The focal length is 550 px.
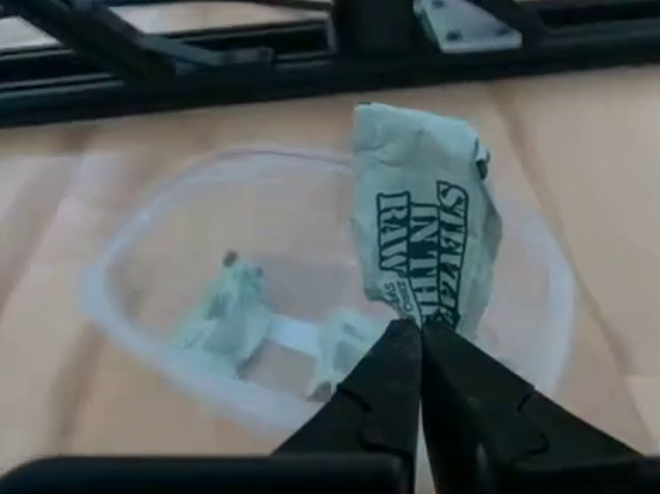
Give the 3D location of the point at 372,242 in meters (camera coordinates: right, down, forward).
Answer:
(0.010, -0.001, 0.123)

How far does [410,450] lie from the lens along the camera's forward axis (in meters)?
0.060

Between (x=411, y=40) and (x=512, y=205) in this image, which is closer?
(x=512, y=205)

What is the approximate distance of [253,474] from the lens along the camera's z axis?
1.37 inches

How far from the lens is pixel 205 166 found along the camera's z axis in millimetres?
288

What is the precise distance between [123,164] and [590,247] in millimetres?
236

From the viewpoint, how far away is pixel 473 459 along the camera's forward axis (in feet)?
0.225

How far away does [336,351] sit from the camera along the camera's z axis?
18.6cm

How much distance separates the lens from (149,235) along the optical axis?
25.5cm

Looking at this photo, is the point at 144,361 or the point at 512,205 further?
the point at 512,205

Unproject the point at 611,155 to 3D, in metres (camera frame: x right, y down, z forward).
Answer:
(0.138, -0.045, 0.264)

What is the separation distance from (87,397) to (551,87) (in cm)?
28.4

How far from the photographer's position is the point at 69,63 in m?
0.351

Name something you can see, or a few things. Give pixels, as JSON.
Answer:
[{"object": "clear tub", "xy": [137, 271]}]

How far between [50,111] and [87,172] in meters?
0.068

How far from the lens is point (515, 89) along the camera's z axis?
31.7cm

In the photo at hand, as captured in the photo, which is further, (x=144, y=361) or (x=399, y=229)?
(x=144, y=361)

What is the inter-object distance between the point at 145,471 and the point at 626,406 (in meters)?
0.176
